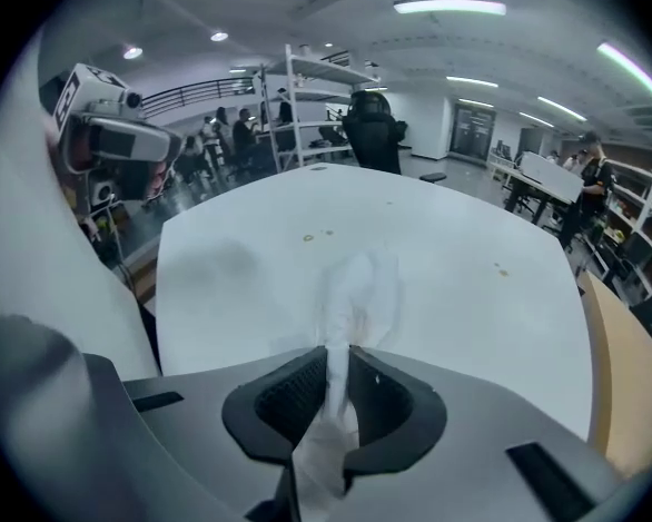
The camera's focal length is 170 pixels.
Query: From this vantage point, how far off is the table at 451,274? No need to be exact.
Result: 6 in
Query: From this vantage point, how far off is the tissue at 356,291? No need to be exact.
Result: 5 in
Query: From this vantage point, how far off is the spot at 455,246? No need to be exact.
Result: 7 in
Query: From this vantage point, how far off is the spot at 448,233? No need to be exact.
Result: 8 in
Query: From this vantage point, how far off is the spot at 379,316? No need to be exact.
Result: 5 in
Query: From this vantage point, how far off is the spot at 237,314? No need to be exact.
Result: 6 in
